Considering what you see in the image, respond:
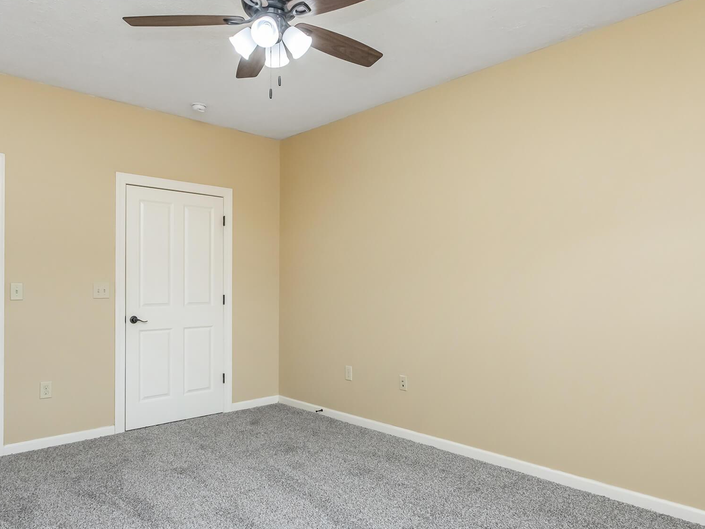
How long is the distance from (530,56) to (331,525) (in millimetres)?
2984

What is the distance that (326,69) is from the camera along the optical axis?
346cm

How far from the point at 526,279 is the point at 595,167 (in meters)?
0.76

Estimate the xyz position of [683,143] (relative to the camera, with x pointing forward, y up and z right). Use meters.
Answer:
(2.68, 0.61, 1.69)

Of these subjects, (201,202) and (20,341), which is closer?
(20,341)

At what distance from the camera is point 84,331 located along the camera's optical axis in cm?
381

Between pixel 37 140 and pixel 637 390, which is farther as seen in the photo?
pixel 37 140

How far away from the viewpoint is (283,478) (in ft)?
10.0

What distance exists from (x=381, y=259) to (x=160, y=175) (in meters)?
1.99

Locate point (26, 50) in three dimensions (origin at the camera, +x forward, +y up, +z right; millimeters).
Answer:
(3117, 1316, -2013)

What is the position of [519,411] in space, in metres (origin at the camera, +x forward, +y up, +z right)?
(3.26, -0.94, 1.06)

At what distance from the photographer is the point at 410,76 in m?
3.61

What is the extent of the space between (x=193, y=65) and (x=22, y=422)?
2.74 m

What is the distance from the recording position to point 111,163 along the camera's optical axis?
13.1 ft

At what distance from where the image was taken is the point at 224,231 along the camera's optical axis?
15.3ft

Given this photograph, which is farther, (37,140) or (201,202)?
(201,202)

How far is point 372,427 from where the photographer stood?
4142 millimetres

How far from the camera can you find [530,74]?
10.8ft

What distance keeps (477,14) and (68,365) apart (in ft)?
11.8

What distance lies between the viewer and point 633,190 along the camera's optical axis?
2841mm

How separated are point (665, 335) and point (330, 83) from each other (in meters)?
2.64

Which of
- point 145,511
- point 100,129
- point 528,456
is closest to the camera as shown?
point 145,511

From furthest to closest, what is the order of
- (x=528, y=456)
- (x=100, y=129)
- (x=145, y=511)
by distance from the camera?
(x=100, y=129), (x=528, y=456), (x=145, y=511)
